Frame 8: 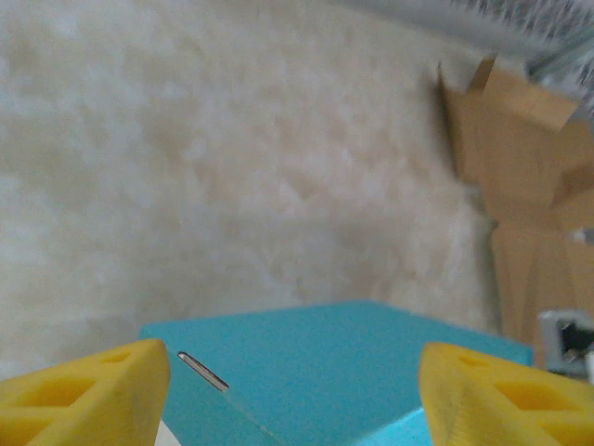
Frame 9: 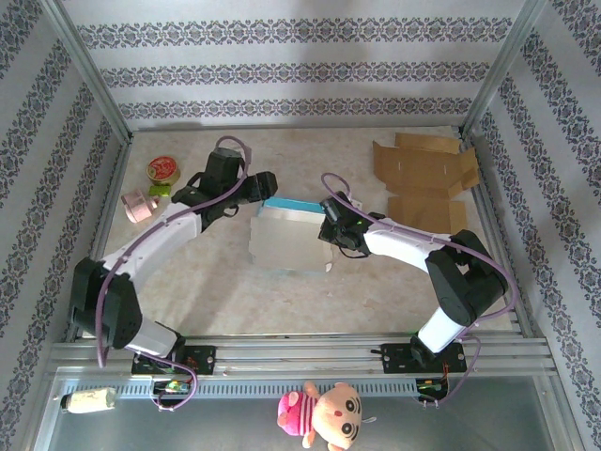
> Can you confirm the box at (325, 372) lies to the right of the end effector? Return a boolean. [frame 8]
true
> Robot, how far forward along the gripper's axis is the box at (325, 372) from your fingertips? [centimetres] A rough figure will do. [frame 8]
5
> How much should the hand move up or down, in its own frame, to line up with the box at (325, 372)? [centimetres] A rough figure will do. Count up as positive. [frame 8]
-6
